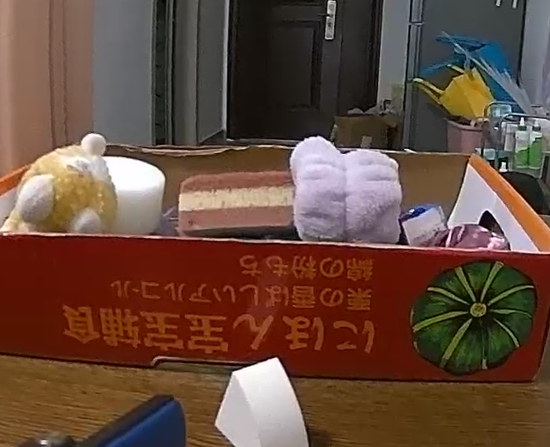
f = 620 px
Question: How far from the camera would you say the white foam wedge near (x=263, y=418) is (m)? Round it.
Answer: It's about 0.22 metres away.

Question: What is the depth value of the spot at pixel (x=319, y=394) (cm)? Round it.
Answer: Roughly 28 centimetres.

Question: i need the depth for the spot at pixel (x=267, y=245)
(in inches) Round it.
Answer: It's about 11 inches away.

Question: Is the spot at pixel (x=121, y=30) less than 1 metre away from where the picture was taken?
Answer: No

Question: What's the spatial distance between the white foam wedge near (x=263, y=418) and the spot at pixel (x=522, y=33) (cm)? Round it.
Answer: approx 294 centimetres

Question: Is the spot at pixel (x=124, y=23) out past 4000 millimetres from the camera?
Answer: No

